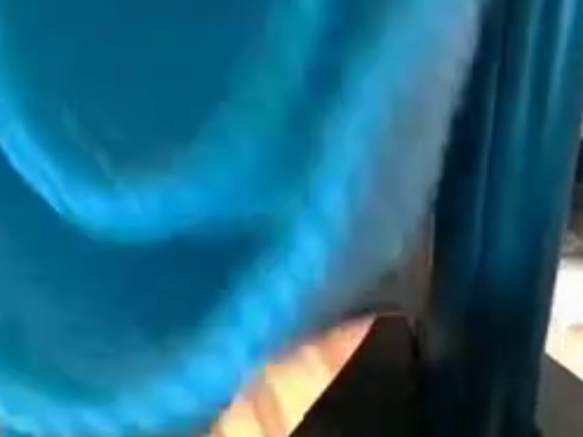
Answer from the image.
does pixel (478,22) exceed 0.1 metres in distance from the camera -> No
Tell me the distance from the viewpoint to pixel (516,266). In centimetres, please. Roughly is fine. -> 7
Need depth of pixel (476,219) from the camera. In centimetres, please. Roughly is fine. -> 7
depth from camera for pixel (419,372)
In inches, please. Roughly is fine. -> 3
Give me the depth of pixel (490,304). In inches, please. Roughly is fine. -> 3
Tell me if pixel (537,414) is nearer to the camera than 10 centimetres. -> Yes
